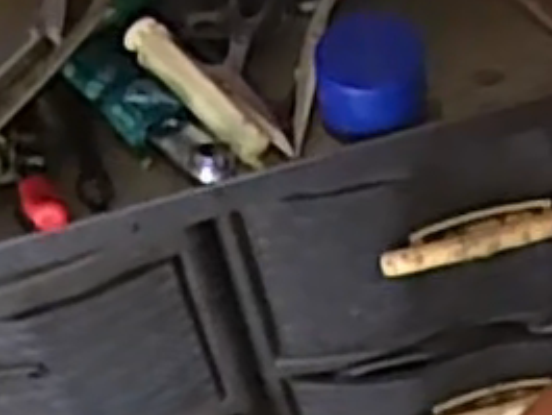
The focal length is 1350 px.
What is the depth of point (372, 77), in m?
0.750
